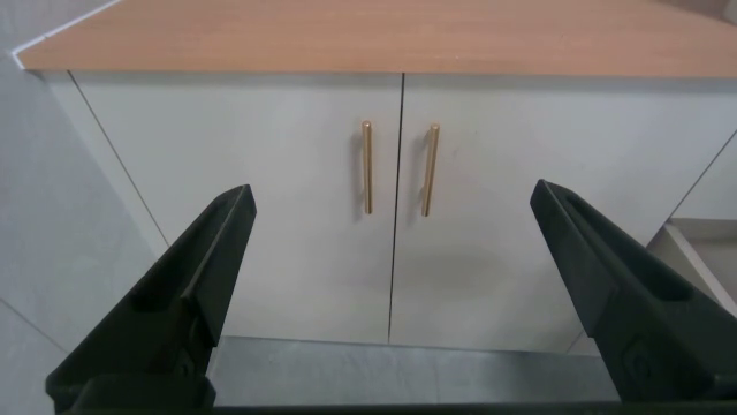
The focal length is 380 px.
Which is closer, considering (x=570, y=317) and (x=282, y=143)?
(x=282, y=143)

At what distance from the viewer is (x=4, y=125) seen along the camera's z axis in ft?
1.315

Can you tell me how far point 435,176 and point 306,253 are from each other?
0.850ft

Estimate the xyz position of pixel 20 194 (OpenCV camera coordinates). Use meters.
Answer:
(-0.397, -0.023, 0.421)

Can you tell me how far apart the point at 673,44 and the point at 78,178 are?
76.8 centimetres

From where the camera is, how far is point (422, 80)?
413 millimetres

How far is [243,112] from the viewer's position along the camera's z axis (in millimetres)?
451

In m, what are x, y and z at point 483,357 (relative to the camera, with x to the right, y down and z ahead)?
(0.293, 0.366, 0.950)

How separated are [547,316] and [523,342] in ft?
0.377

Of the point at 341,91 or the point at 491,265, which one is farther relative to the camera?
the point at 491,265

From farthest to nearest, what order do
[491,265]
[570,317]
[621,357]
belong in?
1. [570,317]
2. [491,265]
3. [621,357]

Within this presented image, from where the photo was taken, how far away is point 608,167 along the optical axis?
1.606 ft

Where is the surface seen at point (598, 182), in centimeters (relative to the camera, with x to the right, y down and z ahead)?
(31.5, -4.3, 50.9)

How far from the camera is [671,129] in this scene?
0.446 m

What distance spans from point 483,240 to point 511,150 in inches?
6.84

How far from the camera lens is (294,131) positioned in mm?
469

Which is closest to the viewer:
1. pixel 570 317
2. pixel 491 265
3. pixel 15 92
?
pixel 15 92

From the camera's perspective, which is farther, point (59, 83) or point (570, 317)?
point (570, 317)

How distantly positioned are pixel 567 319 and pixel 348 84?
2.142 feet

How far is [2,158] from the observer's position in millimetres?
402

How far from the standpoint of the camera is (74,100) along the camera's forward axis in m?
0.454

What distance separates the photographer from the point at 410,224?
580 millimetres

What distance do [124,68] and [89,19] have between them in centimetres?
17.9
